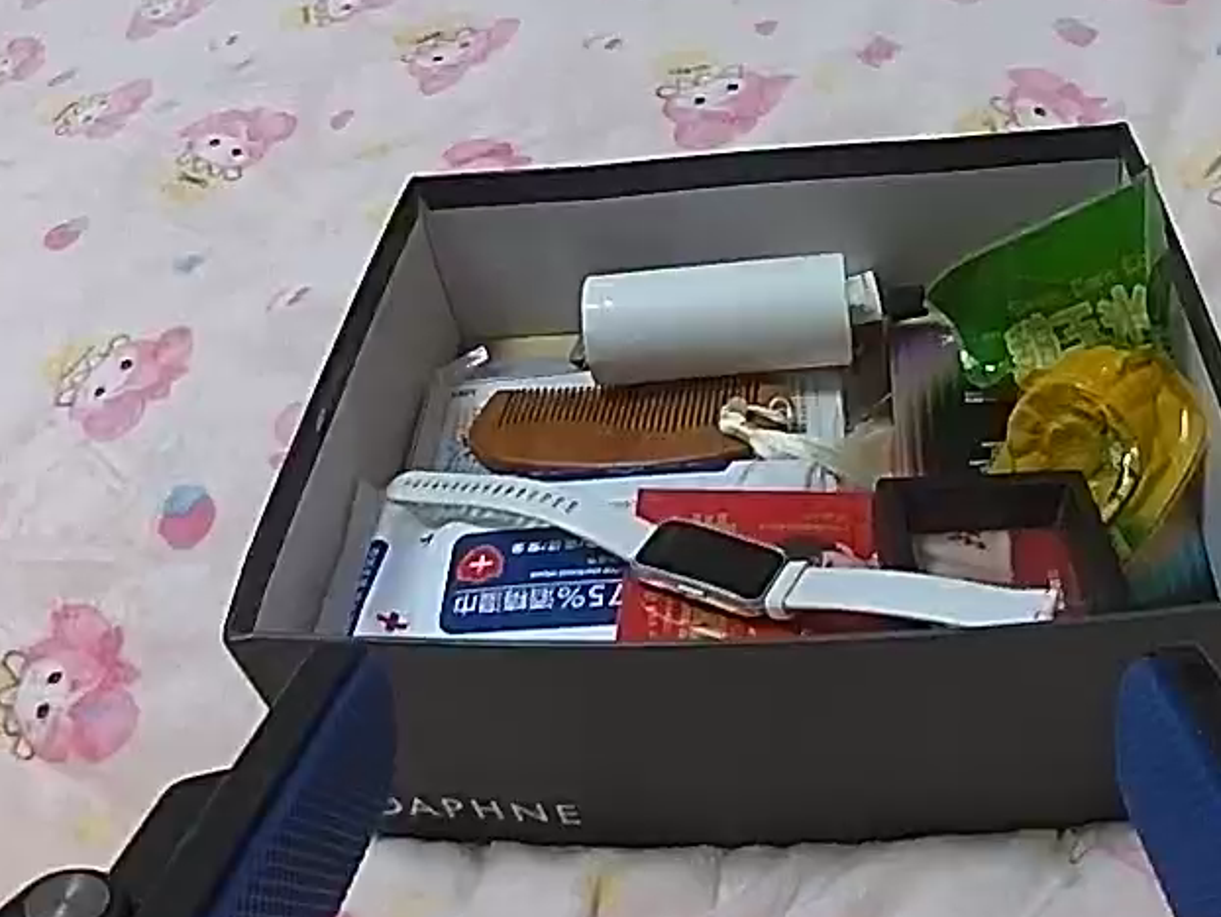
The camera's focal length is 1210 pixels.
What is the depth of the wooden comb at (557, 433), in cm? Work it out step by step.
True span ≈ 9.9 cm
Endpoints: (467, 440), (718, 422)
Apparent span = √((718 - 467)² + (440 - 422)²) = 252 px
Distance from the camera = focal length · true span / apparent span = 1210 · 9.9 / 252 = 47.5 cm
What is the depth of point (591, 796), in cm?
34.5
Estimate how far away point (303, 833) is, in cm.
8.9
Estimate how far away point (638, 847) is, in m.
0.364
